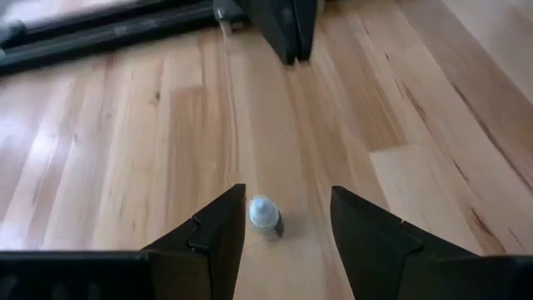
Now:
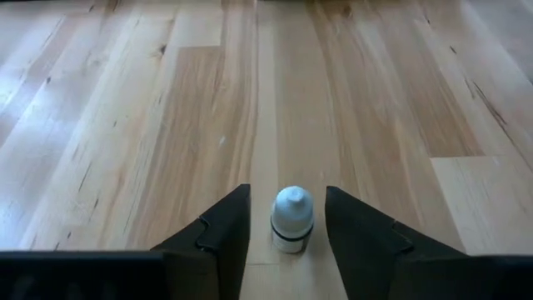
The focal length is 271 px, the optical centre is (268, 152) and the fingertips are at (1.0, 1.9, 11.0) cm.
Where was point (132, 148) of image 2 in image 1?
[150, 183]
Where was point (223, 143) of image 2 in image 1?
[216, 168]
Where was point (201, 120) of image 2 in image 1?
[197, 152]
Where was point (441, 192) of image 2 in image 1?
[377, 178]
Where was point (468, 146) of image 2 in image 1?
[397, 138]
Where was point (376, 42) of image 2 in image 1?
[325, 59]
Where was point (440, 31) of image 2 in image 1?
[376, 40]
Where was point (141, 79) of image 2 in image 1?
[146, 125]
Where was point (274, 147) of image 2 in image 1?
[253, 164]
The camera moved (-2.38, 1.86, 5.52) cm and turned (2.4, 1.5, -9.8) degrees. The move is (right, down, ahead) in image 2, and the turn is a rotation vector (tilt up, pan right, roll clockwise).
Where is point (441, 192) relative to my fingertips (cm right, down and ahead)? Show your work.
Same point in image 1: (377, 178)
Lens distortion: small
Corrected for the turn = (377, 178) rotated by (-2.4, -1.5, 9.8) degrees = (363, 207)
Disparity in x = 363 - 441 = -78 px
Pixels from centre = 363 - 268 = 95 px
Depth = (focal length · move right - pixels from centre · move ahead) / disparity = (271 · (-2.38) - 95 · 5.52) / (-78) = (-644.98 - 524.4) / (-78) = -1169.38 / (-78) = 15.0 cm
Right of the camera = (x - centre x) · depth / focal length = (441 - 268) · 15.0 / 271 = 9.6 cm
Down from the camera = (y - centre y) · depth / focal length = (192 - 152) · 15.0 / 271 = 2.2 cm
Offset = (right, down, depth) - fingertips = (9.6, 2.2, 15.0) - (1.0, 1.9, 11.0) = (8.6, 0.3, 4.0) cm
Is that point where the fingertips would close? no
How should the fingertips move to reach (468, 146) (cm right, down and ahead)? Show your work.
Same point in image 1: (397, 138)
Lens distortion: small
Corrected for the turn = (397, 138) rotated by (-2.4, -1.5, 9.8) degrees = (388, 171)
Disparity in x = 388 - 468 = -80 px
Pixels from centre = 388 - 268 = 120 px
Depth = (focal length · move right - pixels from centre · move ahead) / disparity = (271 · (-2.38) - 120 · 5.52) / (-80) = (-644.98 - 662.4) / (-80) = -1307.38 / (-80) = 16.3 cm
Right of the camera ≈ 12.2 cm
Down from the camera ≈ -0.4 cm
Offset = (right, down, depth) - fingertips = (12.2, -0.4, 16.3) - (1.0, 1.9, 11.0) = (11.2, -2.3, 5.3) cm
Is that point where the fingertips would close? no
